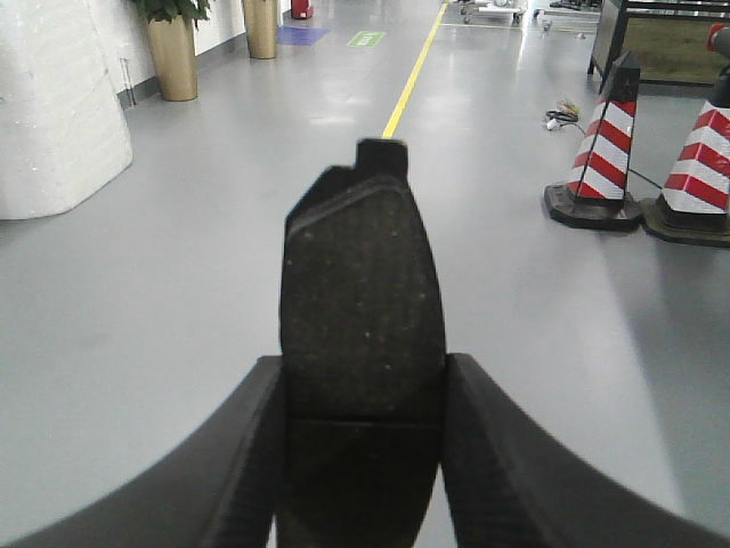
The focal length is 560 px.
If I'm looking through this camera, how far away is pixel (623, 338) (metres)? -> Looks like 1.748 metres.
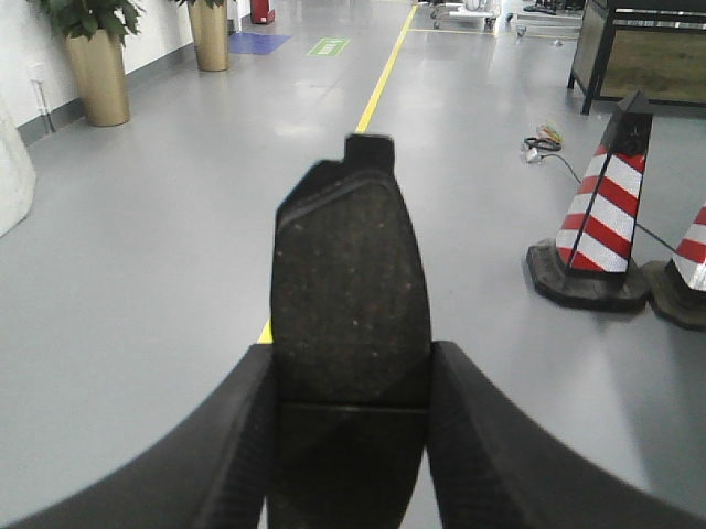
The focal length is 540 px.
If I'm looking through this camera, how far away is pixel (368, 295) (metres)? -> Looks like 0.118 metres.
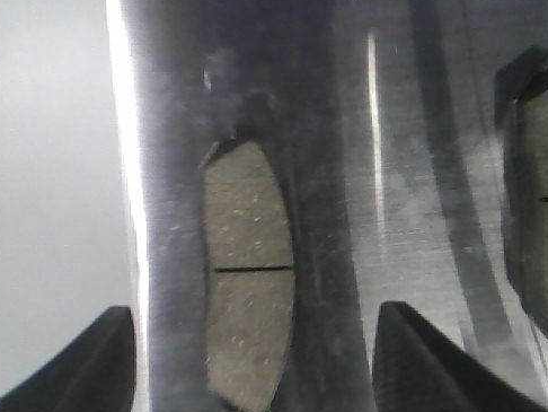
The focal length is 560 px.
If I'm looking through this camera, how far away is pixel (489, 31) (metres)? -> Looks like 0.225 metres.
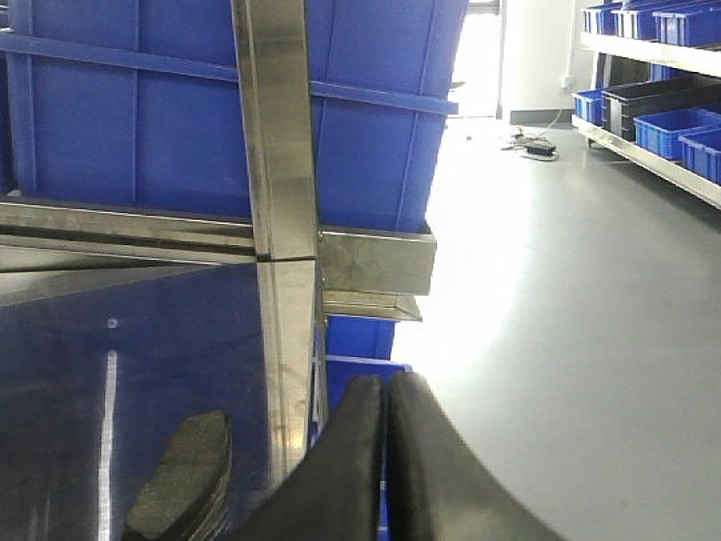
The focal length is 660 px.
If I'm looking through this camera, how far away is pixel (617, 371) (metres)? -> Looks like 2.074 metres.
